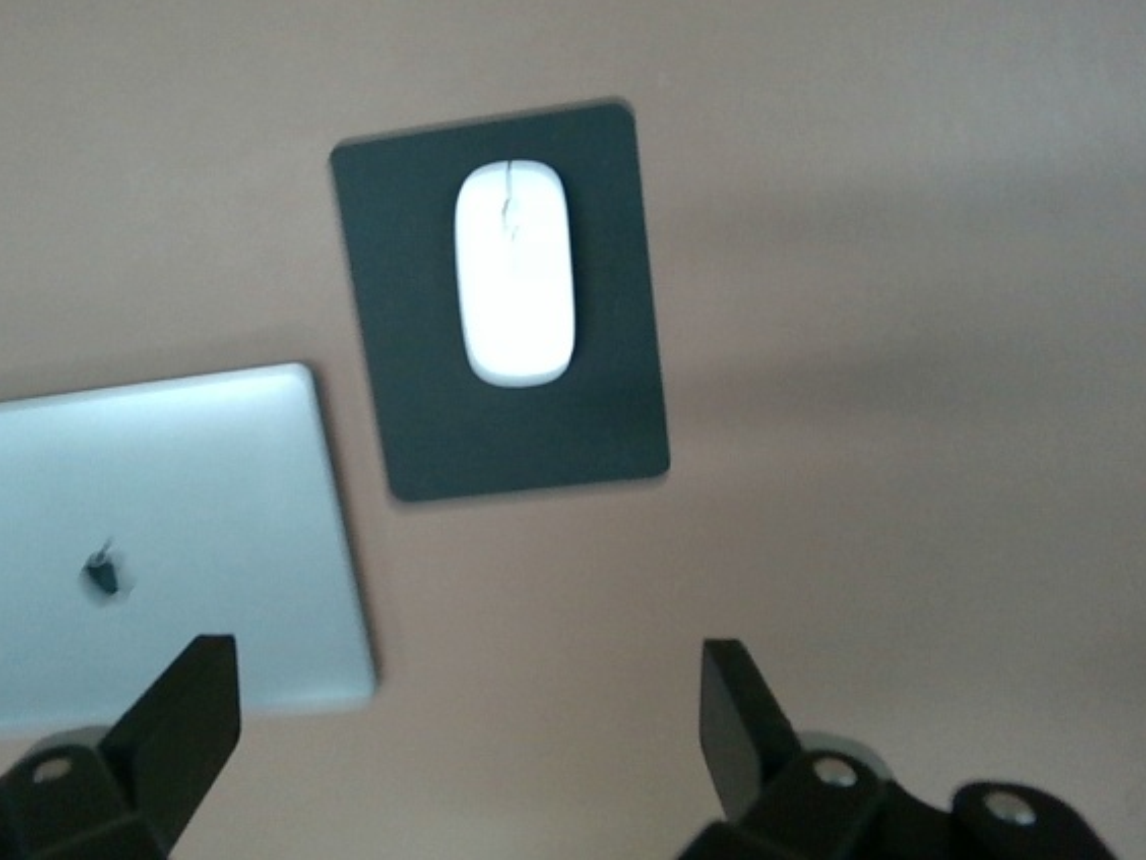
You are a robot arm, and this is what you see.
What is the depth value of the mouse at pixel (508, 214), in cm? Answer in JSON. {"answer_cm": 39.9}
need width of the mouse at pixel (508, 214)
I need it in cm. Answer in JSON. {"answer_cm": 5.9}
How far away from the viewer does the silver laptop sit, in cm? Answer in JSON. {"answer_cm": 47.6}
How long is the mouse at pixel (508, 214) in actual size, in cm? Answer in JSON. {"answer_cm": 12.1}
